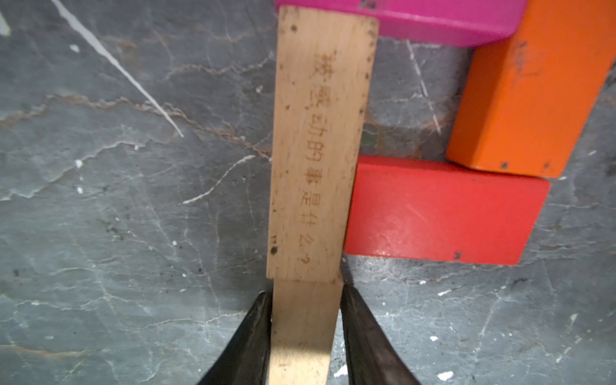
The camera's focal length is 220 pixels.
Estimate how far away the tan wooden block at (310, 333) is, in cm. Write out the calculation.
Physical size ≈ 2.4 cm
Edges: (271, 331), (334, 335)
Size in pixels = √((334 − 271)² + (335 − 331)²) = 63 px
Distance from the camera = focal length × physical size ÷ size in pixels = 220 × 2.4 ÷ 63 = 8.4 cm
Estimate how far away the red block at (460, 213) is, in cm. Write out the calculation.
Physical size ≈ 5.9 cm
Edges: (351, 204), (536, 220)
Size in pixels = √((536 − 351)² + (220 − 204)²) = 186 px
Distance from the camera = focal length × physical size ÷ size in pixels = 220 × 5.9 ÷ 186 = 7.0 cm
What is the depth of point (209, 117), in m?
0.07
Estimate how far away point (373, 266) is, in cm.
9.0
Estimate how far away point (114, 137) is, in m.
0.07
